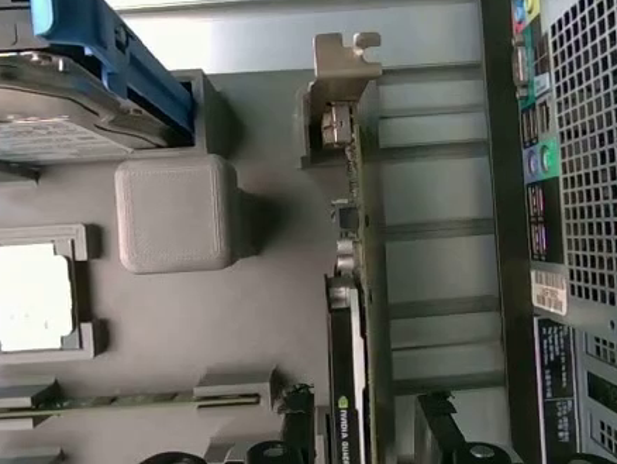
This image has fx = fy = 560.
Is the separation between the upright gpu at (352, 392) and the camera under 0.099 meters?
no
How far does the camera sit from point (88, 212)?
~0.280 meters
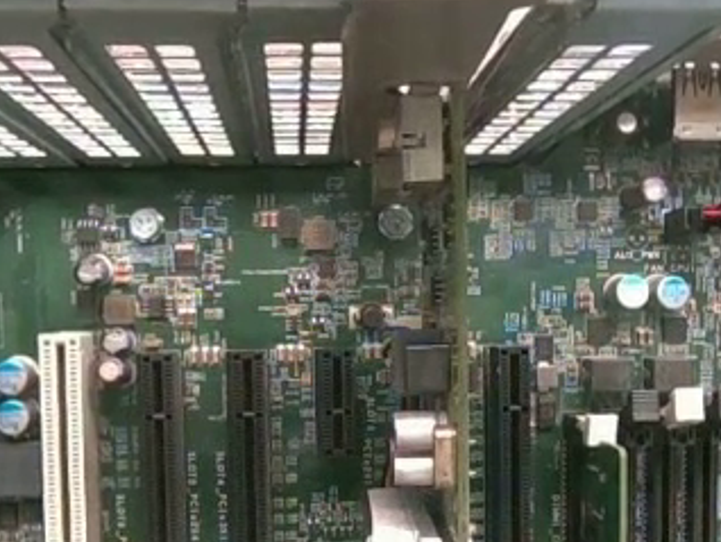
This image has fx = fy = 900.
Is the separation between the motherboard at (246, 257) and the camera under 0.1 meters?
no
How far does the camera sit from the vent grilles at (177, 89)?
~0.142 meters
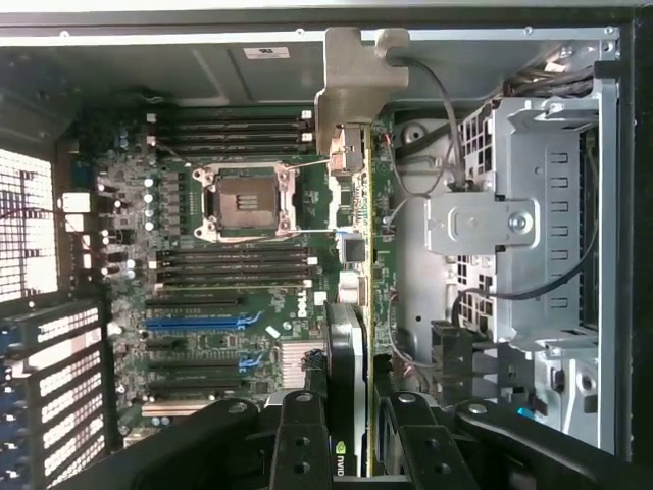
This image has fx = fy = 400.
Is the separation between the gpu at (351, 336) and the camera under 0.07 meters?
no
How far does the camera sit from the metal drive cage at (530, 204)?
~0.314 meters
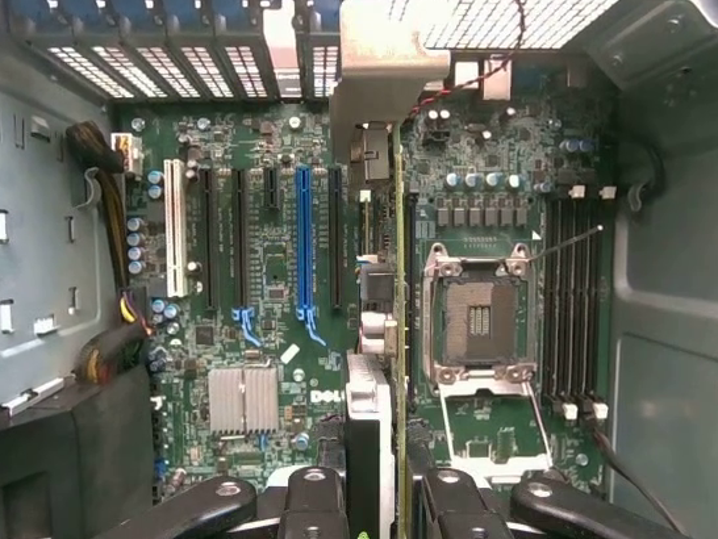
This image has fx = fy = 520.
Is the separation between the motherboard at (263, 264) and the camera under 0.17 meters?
no
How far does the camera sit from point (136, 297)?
~0.316 meters
